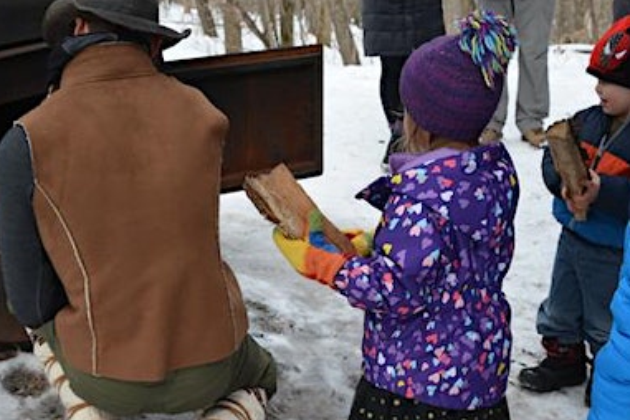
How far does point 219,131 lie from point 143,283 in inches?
18.4

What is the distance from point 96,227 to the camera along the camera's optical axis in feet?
9.26

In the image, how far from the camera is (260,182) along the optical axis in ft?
9.11

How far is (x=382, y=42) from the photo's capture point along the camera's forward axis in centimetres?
622

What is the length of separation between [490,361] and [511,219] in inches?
13.9

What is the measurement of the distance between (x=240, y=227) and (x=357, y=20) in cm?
2046

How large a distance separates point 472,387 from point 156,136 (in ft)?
3.43

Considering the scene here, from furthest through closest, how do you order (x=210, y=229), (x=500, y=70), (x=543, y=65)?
(x=543, y=65), (x=210, y=229), (x=500, y=70)

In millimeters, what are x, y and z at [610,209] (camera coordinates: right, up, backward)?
(898, 2, -3334)

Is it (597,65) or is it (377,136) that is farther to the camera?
(377,136)

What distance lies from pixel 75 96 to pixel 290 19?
34.3ft

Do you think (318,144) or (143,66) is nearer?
(143,66)

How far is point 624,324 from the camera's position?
89.3 inches

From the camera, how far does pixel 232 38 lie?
15.8 meters

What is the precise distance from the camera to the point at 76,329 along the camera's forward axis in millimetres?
2925

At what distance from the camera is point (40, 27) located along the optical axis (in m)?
3.81

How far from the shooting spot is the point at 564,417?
12.3 feet

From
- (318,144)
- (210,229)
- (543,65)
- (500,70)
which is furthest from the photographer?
(543,65)

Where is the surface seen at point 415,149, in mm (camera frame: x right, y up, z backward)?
(245, 147, -2649)

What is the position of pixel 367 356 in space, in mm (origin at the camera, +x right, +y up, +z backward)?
(133, -368, -2735)

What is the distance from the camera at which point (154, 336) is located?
9.50 ft

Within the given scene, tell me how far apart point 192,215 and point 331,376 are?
1.28m

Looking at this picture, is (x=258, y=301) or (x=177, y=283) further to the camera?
(x=258, y=301)
